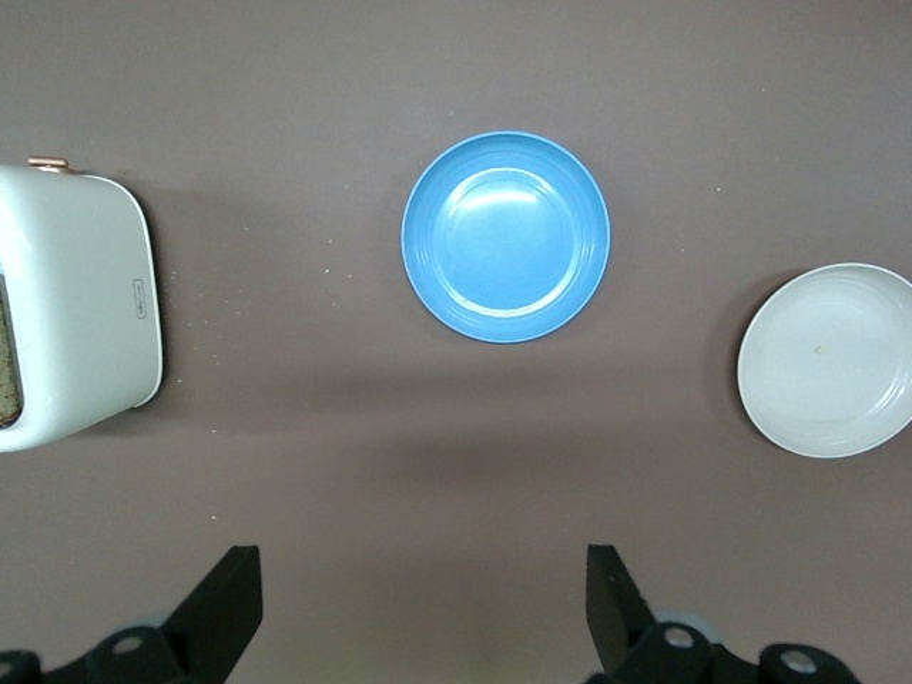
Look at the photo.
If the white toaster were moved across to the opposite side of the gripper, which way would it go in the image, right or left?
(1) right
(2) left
1

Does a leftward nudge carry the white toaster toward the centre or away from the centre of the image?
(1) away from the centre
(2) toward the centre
1

